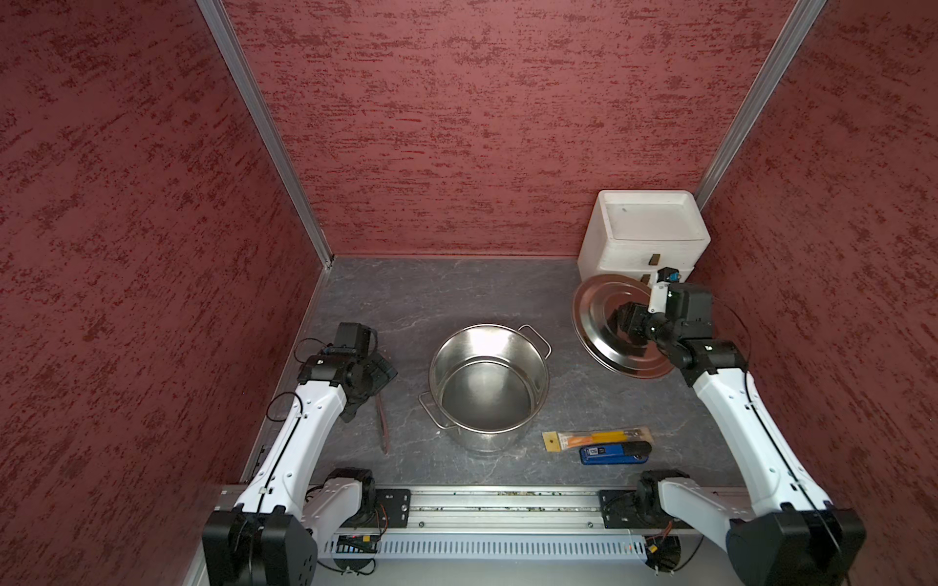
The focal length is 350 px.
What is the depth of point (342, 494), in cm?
59.6
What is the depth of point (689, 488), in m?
0.603
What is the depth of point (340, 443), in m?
0.843
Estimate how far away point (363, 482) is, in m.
0.656
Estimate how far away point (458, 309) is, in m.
1.091
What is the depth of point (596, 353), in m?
0.746
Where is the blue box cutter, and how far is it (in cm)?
(623, 452), 78.7 cm
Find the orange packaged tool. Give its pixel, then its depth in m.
(554, 442), 0.835 m
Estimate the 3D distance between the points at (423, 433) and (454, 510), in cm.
17.8
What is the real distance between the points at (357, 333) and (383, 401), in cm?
34.2
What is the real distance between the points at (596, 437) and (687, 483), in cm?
24.2
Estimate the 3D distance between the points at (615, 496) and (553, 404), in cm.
23.4
